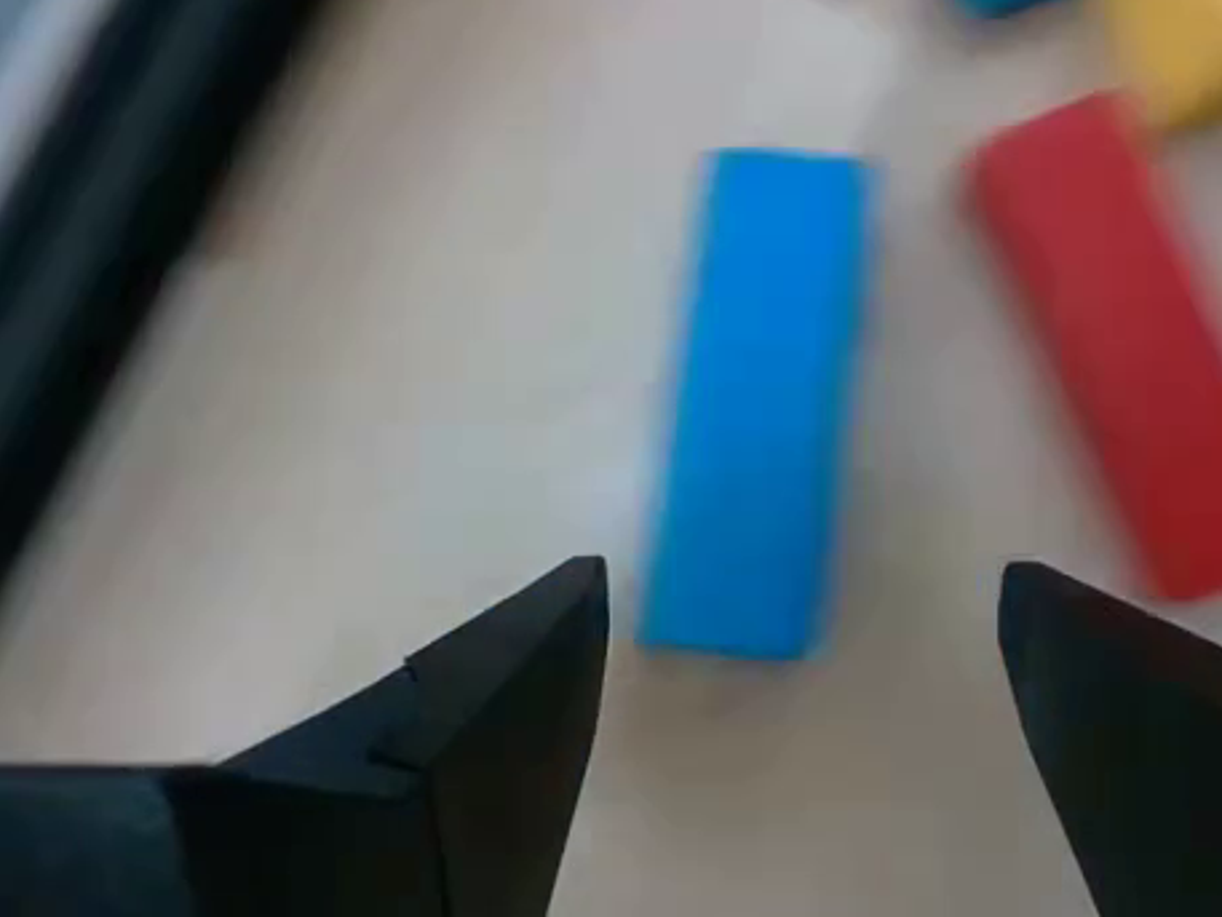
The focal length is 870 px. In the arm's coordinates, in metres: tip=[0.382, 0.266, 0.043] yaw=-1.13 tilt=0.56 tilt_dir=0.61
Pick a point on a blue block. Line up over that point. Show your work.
Blue block: at (739, 560)
Spot straight below the gripper: (809, 597)
Gap right in the picture ≈ -0.010 m
Gap up in the picture ≈ 0.006 m
Picture right, in the arm's axes = (cos(yaw), sin(yaw)) = (cos(-1.13), sin(-1.13)) = (0.427, -0.904)
Picture up, in the arm's axes = (-sin(yaw), cos(yaw)) = (0.904, 0.427)
Move = gap right × picture right + gap up × picture up = -0.010 × (0.427, -0.904) + 0.006 × (0.904, 0.427) = (0.001, 0.012) m
Goal = tip + move = (0.382, 0.266) + (0.001, 0.012) = (0.383, 0.278) m
Length of the move = √(0.001² + 0.012²) = 0.012 m
Lined up before moving (within 0.02 m)? 0.012 < 0.02, so yes
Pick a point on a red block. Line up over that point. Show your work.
Red block: at (1068, 193)
Spot straight below the gripper: (809, 597)
Gap right in the picture ≈ 0.040 m
Gap up in the picture ≈ 0.059 m
Picture right, in the arm's axes = (cos(yaw), sin(yaw)) = (cos(-1.13), sin(-1.13)) = (0.427, -0.904)
Picture up, in the arm's axes = (-sin(yaw), cos(yaw)) = (0.904, 0.427)
Move = gap right × picture right + gap up × picture up = 0.040 × (0.427, -0.904) + 0.059 × (0.904, 0.427) = (0.070, -0.011) m
Goal = tip + move = (0.382, 0.266) + (0.070, -0.011) = (0.452, 0.255) m
Length of the move = √(0.070² + (-0.011)²) = 0.071 m
Lined up before moving (within 0.02 m)? 0.071 ≥ 0.02, so no
